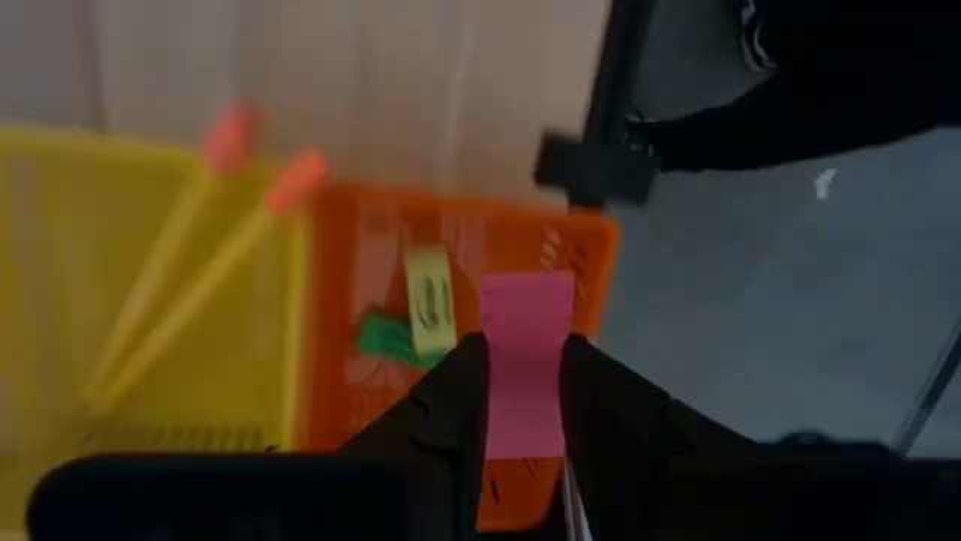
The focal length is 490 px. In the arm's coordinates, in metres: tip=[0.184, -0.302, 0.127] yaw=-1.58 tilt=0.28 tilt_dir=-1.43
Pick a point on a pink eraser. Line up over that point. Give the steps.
Pink eraser: at (524, 358)
Where the gripper would land: (528, 359)
Gap right in the image ≈ -0.002 m
Gap up in the image ≈ 0.002 m
Image right, in the arm's axes = (cos(yaw), sin(yaw)) = (cos(-1.58), sin(-1.58)) = (-0.009, -1.000)
Image up, in the arm's axes = (-sin(yaw), cos(yaw)) = (1.000, -0.009)
Move = gap right * image right + gap up * image up = -0.002 * (-0.009, -1.000) + 0.002 * (1.000, -0.009) = (0.002, 0.002) m
New position = tip + move = (0.184, -0.302) + (0.002, 0.002) = (0.186, -0.300) m
Distance to move = sqrt(0.002^2 + 0.002^2) = 0.003 m
Lined up before the move (within 0.02 m)? 0.003 < 0.02, so yes
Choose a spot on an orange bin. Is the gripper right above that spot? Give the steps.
Orange bin: at (517, 257)
Where the gripper would land: (528, 359)
Gap right in the image ≈ 0.044 m, ignoring height (the point only appears left of the landing spot because of the viewpoint)
Gap up in the image ≈ -0.016 m, ignoring height (the point only appears above the landing spot because of the viewpoint)
Image right, in the arm's axes = (cos(yaw), sin(yaw)) = (cos(-1.58), sin(-1.58)) = (-0.009, -1.000)
Image up, in the arm's axes = (-sin(yaw), cos(yaw)) = (1.000, -0.009)
Move = gap right * image right + gap up * image up = 0.044 * (-0.009, -1.000) + (-0.016) * (1.000, -0.009) = (-0.016, -0.044) m
New position = tip + move = (0.184, -0.302) + (-0.016, -0.044) = (0.168, -0.346) m
Distance to move = sqrt((-0.016)^2 + (-0.044)^2) = 0.047 m
Lined up (within 0.02 m)? 0.047 >= 0.02, so no
